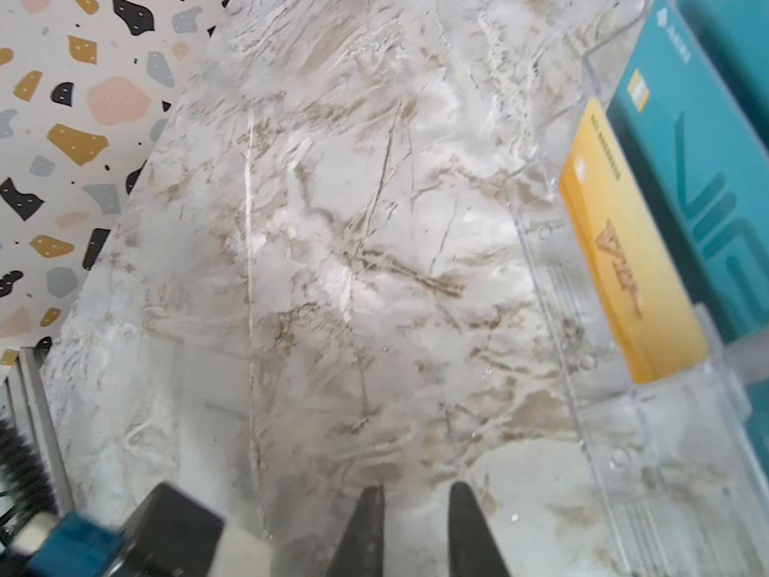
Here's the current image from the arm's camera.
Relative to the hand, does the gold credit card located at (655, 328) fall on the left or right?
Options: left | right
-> right
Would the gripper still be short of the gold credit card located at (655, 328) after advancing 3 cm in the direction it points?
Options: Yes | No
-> Yes
